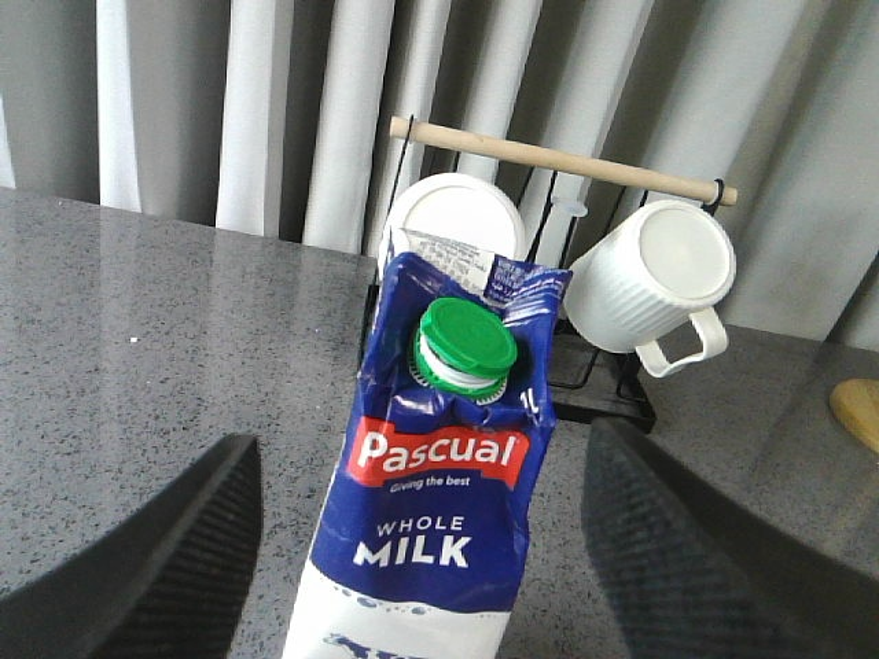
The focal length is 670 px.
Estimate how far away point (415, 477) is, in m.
0.195
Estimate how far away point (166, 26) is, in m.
0.566
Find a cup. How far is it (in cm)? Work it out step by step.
Pixel: (661, 271)
Opposite edges: (599, 347), (728, 240)
Size in the image = √((728 - 599)² + (347 - 240)²) = 168 px
True size ≈ 11.4 cm
Depth = focal length · true size / size in the image = 670 · 11.4 / 168 = 45.5 cm
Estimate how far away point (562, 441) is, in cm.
47.6
